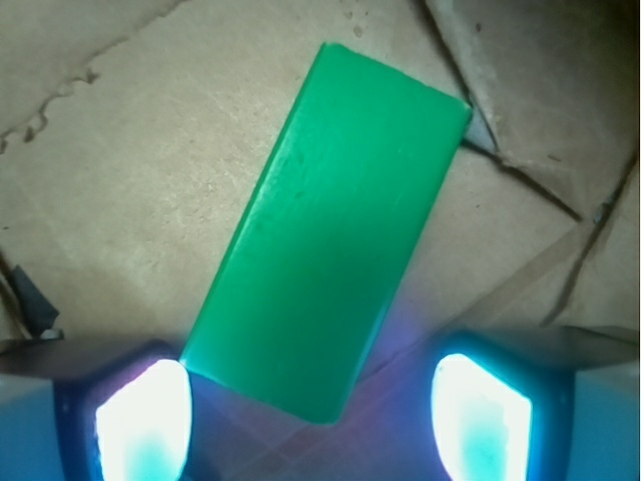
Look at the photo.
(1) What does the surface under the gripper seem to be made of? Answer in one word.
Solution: Cardboard
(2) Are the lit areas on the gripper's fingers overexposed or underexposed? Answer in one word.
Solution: Overexposed
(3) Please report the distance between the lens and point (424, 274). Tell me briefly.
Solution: 0.087 metres from the camera.
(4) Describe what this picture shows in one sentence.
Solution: A flat green rectangular block lies on a worn, brownish surface, with two brightly glowing gripper fingers at the bottom of the view.
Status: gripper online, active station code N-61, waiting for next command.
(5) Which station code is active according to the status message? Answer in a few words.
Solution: Station code N-61
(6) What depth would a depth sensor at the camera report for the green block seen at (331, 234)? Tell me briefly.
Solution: Roughly 0.074 metres.
